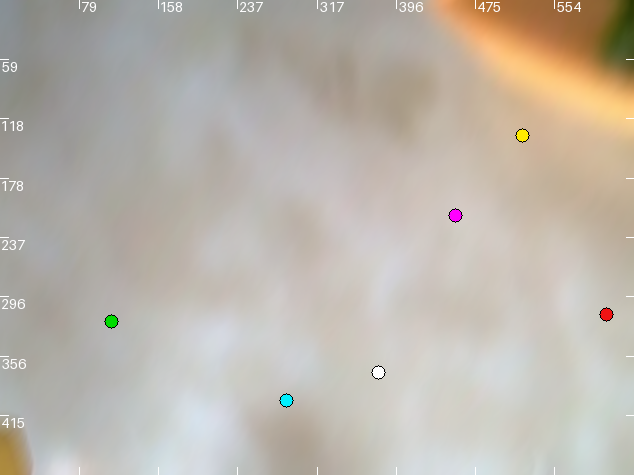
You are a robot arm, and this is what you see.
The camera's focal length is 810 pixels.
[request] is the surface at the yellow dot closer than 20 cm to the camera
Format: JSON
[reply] {"result": false}
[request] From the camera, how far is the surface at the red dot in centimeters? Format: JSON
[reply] {"result_cm": 24.0}
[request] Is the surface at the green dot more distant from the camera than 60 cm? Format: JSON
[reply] {"result": false}
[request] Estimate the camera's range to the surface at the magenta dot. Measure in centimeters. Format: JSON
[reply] {"result_cm": 25.5}
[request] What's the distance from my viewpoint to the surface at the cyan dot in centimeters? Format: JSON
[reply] {"result_cm": 26.2}
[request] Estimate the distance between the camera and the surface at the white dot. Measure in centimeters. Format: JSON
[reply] {"result_cm": 25.6}
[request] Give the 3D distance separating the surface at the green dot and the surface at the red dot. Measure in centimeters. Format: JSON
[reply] {"result_cm": 16.3}
